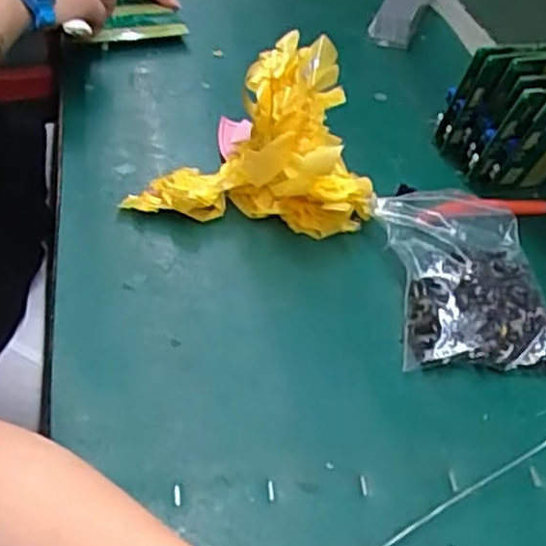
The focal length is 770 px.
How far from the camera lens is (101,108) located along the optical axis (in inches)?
24.45

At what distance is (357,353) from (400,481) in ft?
0.284

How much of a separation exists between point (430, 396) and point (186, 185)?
216 millimetres

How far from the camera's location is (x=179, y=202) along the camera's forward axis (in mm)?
512

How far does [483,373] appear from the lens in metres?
0.448

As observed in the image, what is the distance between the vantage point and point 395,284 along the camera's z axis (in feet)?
1.623

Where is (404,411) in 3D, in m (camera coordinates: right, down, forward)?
(0.073, 0.076, 0.426)

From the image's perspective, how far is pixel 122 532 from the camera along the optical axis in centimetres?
29.8

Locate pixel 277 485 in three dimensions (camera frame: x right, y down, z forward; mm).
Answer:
(2, 105, 383)

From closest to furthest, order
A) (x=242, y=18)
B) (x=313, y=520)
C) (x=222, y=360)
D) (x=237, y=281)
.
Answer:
(x=313, y=520), (x=222, y=360), (x=237, y=281), (x=242, y=18)

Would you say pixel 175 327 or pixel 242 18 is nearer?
pixel 175 327

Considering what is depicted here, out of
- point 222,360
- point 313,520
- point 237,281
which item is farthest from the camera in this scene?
point 237,281

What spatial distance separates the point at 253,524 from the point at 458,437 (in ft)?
0.404

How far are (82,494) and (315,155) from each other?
264 millimetres

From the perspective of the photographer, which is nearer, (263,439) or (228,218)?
(263,439)

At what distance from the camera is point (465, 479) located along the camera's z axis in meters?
0.397

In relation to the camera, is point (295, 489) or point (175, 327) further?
point (175, 327)

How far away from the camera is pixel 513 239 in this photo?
0.530m

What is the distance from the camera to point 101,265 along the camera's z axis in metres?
0.487

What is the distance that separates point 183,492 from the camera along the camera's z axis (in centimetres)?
37.4

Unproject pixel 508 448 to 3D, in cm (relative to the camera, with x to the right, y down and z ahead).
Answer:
(12.5, 9.3, 41.0)

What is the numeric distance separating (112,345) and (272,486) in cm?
12.5

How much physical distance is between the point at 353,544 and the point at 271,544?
0.039 metres
